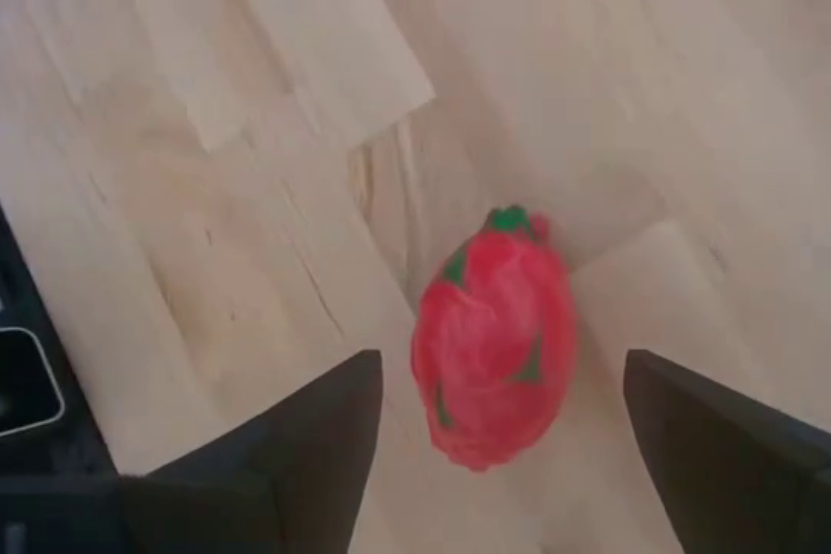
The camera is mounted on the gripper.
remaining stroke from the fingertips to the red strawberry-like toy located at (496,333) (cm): 1.0
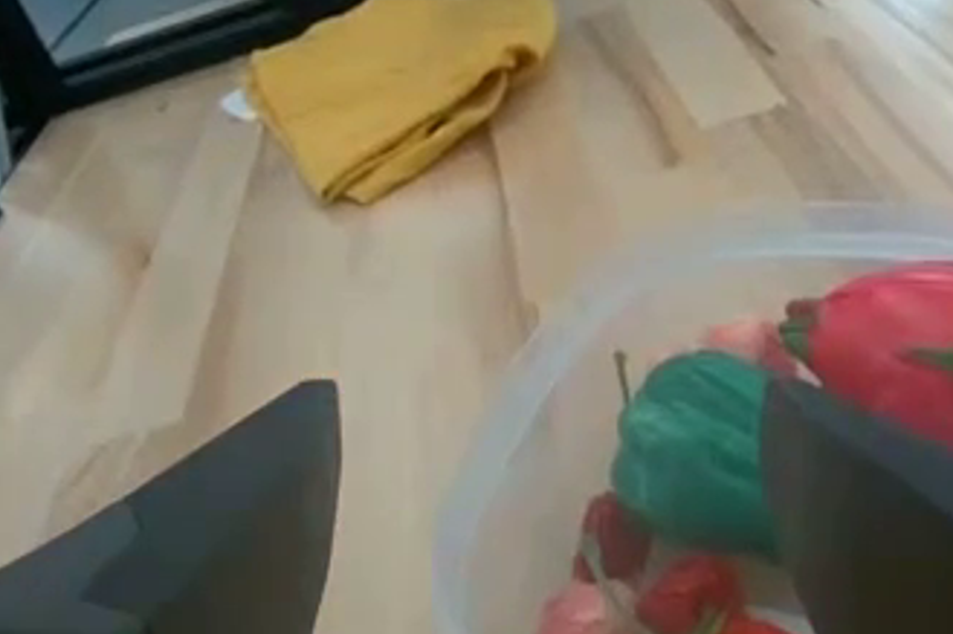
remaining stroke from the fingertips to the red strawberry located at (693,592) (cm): 7.2
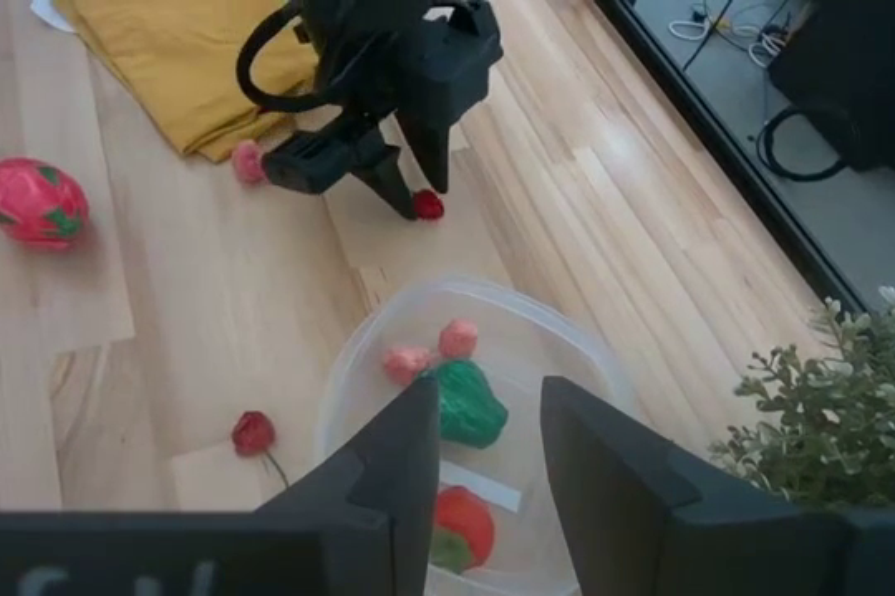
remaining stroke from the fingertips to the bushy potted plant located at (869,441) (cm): 9.2
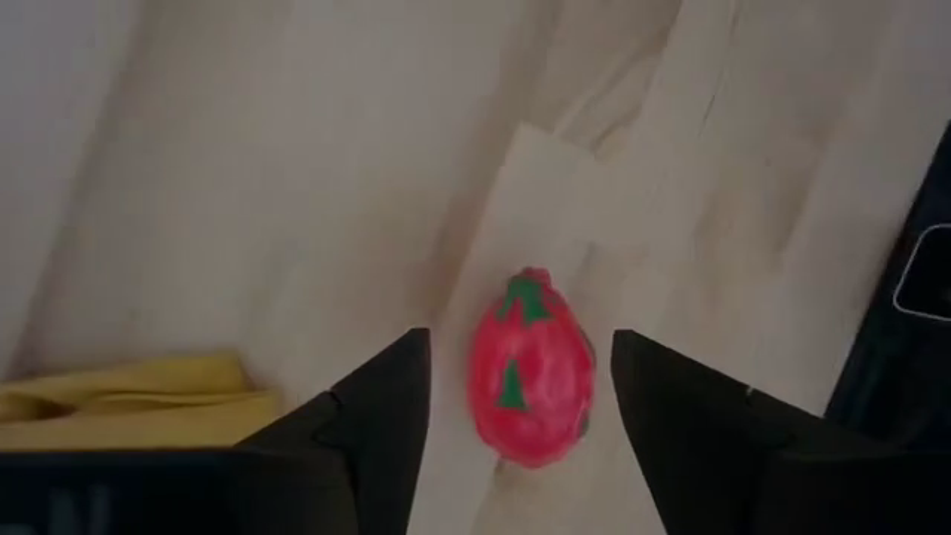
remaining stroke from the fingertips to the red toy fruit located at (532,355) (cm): 4.5
